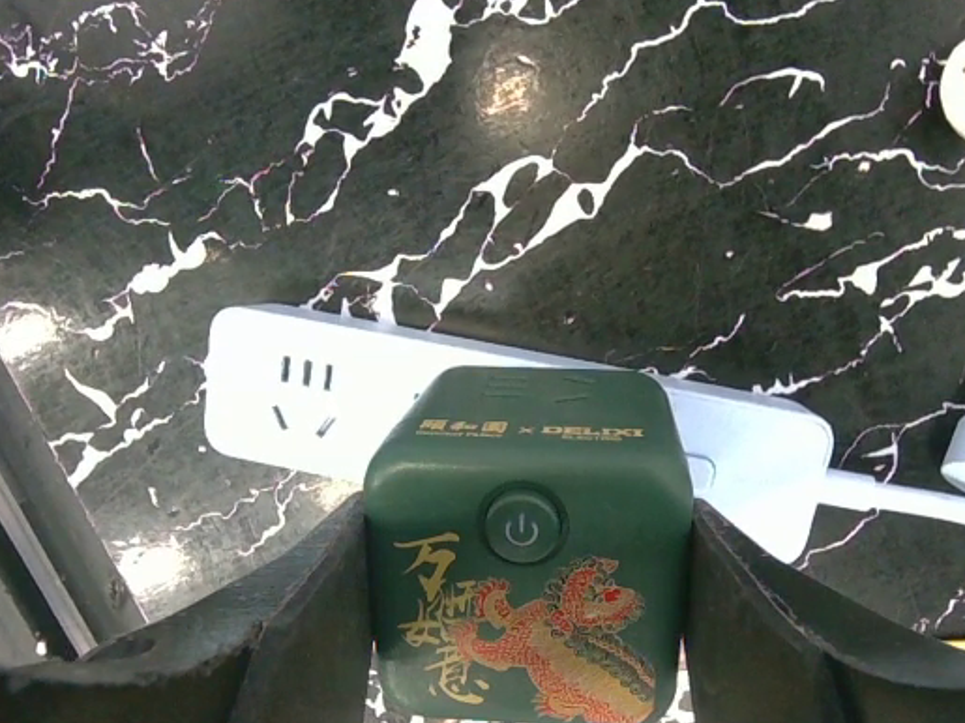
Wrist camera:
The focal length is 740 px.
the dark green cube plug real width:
0.05 meters
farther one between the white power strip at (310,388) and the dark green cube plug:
the white power strip
